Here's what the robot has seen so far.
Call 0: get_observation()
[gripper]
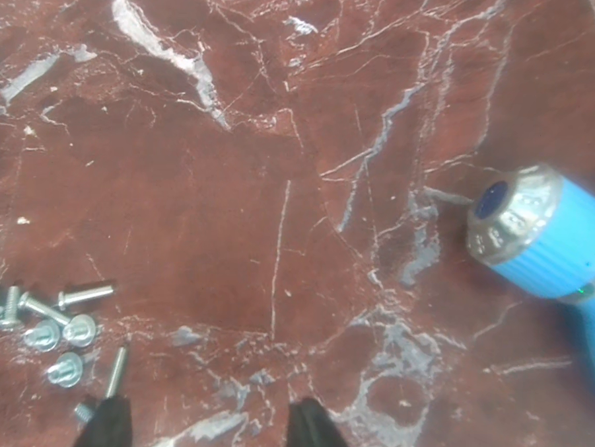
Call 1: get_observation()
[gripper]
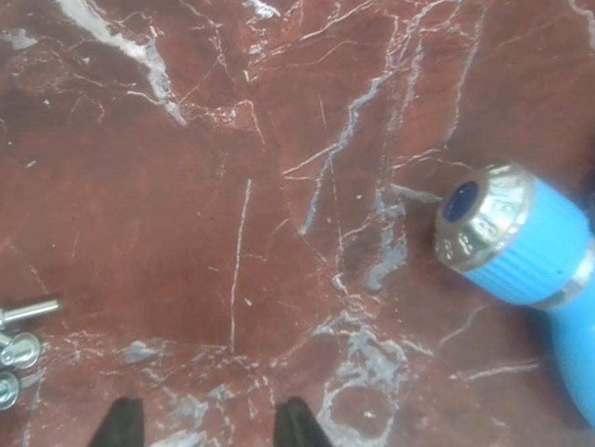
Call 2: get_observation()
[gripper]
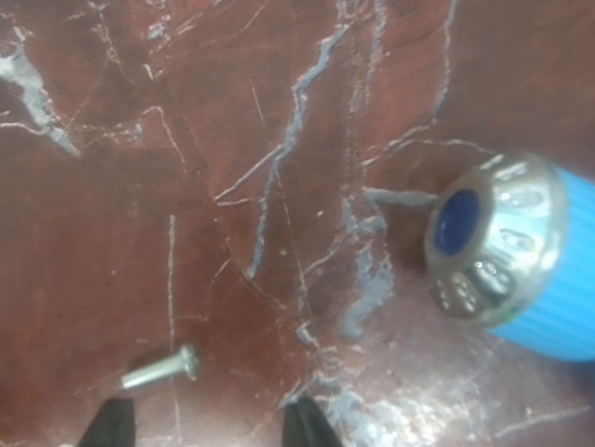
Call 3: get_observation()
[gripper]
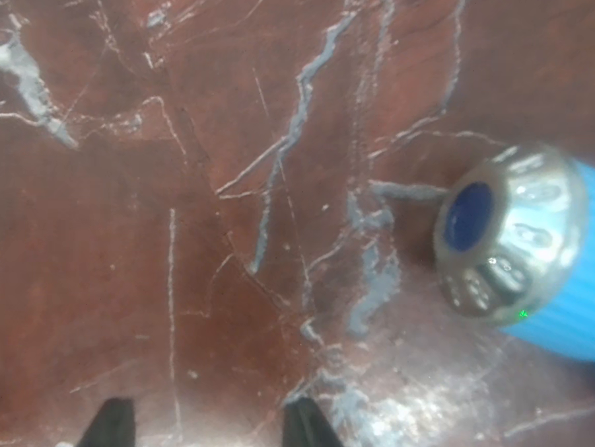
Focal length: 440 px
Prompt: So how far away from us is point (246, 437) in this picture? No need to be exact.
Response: about 132 mm

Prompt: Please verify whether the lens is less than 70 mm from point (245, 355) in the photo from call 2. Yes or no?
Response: no

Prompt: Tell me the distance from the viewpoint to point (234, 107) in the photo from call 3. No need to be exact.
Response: about 126 mm

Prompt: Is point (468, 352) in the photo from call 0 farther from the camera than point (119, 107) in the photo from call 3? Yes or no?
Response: yes

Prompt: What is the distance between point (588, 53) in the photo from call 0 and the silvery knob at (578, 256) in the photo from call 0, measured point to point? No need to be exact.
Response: about 104 mm

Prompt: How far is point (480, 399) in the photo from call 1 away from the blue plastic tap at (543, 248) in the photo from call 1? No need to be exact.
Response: about 60 mm

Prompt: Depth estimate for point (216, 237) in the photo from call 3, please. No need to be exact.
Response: about 128 mm

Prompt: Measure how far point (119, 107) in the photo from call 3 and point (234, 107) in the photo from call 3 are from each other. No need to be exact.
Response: about 35 mm

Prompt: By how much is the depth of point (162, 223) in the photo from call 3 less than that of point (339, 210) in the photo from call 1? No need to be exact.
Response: 57 mm

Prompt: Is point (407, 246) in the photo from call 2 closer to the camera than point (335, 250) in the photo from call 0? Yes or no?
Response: yes

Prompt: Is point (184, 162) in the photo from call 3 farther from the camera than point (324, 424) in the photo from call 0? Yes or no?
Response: yes

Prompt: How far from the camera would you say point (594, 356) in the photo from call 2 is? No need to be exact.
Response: about 110 mm

